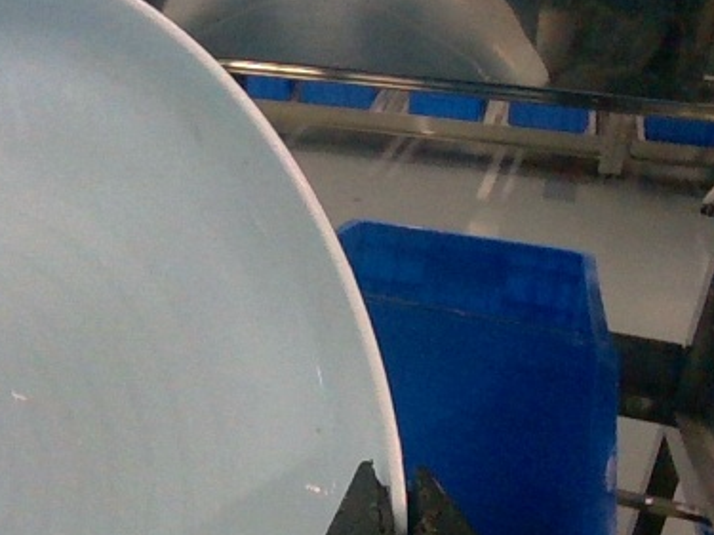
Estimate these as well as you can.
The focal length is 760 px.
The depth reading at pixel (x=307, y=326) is 10.0 cm.
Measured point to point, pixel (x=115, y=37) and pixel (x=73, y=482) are 7.1 cm apart.
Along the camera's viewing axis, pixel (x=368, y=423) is 9.5 cm out.
